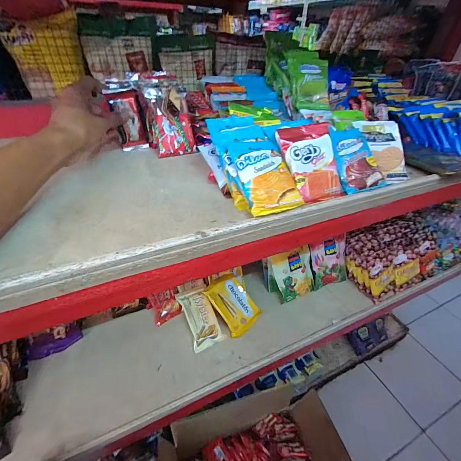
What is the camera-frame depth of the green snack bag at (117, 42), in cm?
48.7
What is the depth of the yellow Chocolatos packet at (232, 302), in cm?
62.6
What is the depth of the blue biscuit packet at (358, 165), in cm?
36.4
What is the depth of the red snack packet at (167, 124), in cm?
41.4
